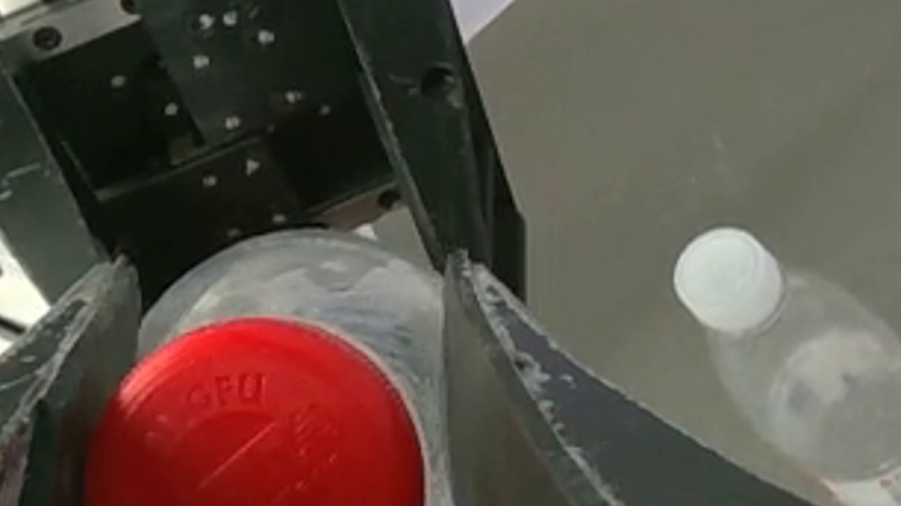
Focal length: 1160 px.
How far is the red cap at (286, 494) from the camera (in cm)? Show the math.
Physical size ~ 3.2 cm
Edges: (86, 494), (422, 494)
Size in pixels = 422 - 86 = 336 px
Depth = focal length * physical size / size in pixels = 1160 * 3.2 / 336 = 11.0 cm
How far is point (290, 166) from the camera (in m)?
0.260
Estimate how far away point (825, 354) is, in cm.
39.9
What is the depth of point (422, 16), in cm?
23.3
